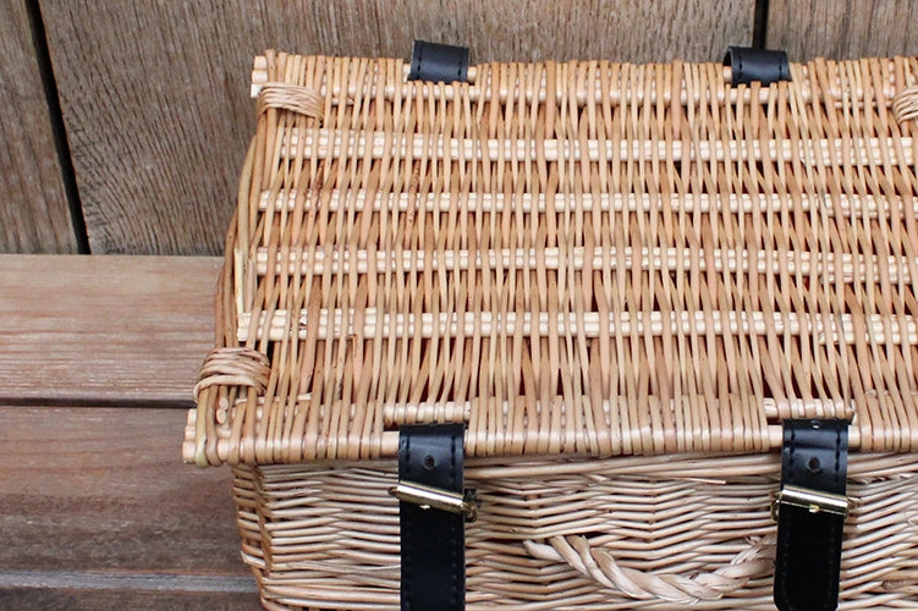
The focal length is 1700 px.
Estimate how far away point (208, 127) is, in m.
0.84
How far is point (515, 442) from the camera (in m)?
0.62
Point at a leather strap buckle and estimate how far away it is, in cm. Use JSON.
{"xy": [432, 527], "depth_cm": 63.4}
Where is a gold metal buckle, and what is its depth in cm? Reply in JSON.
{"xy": [438, 499], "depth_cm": 61.9}
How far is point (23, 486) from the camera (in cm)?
74.3
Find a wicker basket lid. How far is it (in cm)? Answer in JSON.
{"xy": [602, 267], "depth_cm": 67.8}
